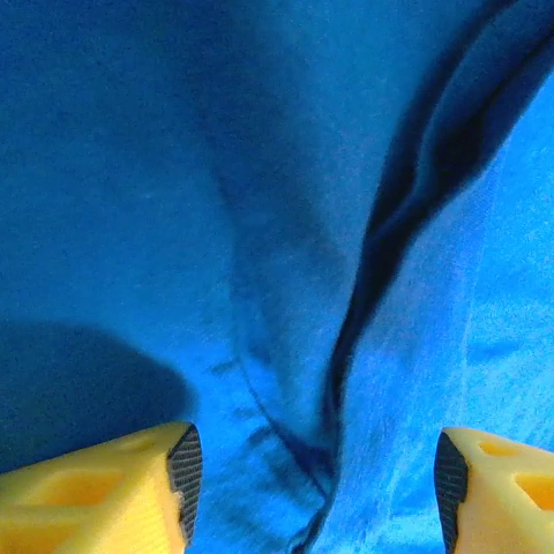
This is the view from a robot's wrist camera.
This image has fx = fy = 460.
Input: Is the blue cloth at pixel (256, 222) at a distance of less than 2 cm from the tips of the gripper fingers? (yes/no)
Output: no
